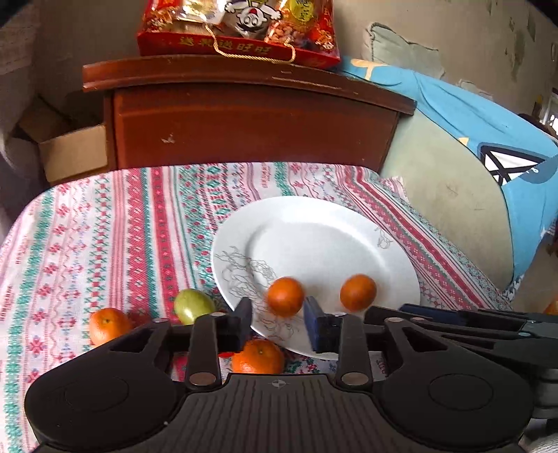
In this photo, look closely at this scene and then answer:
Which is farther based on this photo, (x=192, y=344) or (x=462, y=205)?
(x=462, y=205)

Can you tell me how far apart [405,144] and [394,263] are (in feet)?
0.92

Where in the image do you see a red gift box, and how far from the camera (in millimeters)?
(237,31), 356 millimeters

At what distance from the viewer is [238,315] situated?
0.12 meters

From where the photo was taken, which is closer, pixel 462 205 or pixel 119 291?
pixel 119 291

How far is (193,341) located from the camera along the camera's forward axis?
80 millimetres

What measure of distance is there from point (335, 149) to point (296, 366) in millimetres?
325

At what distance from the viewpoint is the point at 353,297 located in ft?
0.66

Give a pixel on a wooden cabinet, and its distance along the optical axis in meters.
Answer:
(251, 122), 0.295 meters

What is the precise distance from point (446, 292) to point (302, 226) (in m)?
0.19

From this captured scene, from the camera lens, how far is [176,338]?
3.52 inches

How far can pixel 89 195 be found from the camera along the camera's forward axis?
0.24 m

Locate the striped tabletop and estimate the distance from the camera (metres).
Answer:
(104, 237), 0.225 metres

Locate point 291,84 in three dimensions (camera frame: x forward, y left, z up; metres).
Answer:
(0.268, -0.013, 0.187)

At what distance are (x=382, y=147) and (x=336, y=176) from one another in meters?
0.13

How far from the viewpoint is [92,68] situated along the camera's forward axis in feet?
0.53

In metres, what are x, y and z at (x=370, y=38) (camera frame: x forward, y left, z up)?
(0.489, -0.232, 0.524)

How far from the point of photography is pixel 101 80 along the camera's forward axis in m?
0.17

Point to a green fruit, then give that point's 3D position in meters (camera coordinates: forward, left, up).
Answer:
[194,306], at (0.170, 0.060, -0.045)

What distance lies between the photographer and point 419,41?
64.9 centimetres

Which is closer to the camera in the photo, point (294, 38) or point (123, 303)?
point (123, 303)
